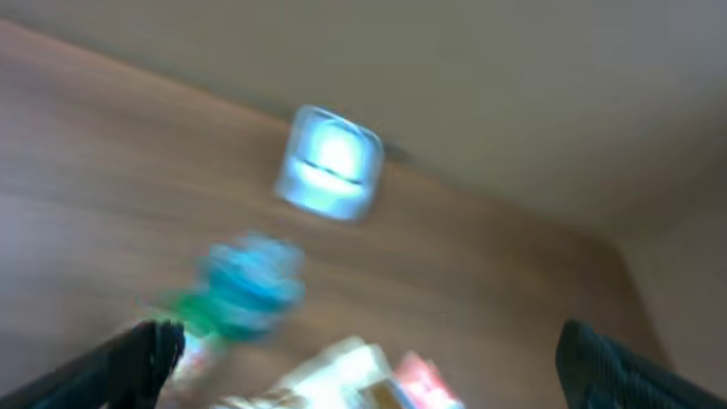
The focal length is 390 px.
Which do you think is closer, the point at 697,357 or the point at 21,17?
the point at 21,17

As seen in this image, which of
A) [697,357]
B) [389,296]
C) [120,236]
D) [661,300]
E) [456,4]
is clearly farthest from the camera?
[661,300]

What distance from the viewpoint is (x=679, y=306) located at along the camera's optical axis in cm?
78.9

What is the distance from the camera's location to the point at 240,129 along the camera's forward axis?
59.3 cm

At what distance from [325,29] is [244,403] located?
460mm

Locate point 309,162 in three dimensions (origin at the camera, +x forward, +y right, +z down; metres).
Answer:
(0.531, -0.074, -0.056)

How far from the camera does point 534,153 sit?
700 millimetres

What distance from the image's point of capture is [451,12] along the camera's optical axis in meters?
0.502

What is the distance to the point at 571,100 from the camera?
1.995 feet

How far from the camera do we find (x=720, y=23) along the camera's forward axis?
0.508 meters

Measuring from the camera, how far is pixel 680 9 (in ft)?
1.621

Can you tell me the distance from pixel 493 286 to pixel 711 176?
48.6cm

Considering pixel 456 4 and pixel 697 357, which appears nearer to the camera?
pixel 456 4

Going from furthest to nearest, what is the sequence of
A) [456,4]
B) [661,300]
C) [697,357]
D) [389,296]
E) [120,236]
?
1. [661,300]
2. [697,357]
3. [389,296]
4. [456,4]
5. [120,236]

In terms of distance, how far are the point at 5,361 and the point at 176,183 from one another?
24.0 centimetres

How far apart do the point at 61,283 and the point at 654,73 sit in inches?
31.40

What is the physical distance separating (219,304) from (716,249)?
3.014 feet

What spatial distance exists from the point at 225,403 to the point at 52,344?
0.167m

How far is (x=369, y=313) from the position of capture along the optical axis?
0.526 meters

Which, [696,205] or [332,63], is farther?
[696,205]

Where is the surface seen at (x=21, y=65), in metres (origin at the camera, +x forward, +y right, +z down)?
(0.485, -0.430, -0.174)

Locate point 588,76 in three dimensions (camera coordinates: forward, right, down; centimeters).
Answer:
(57.3, 33.3, -19.0)

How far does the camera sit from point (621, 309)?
80.8cm
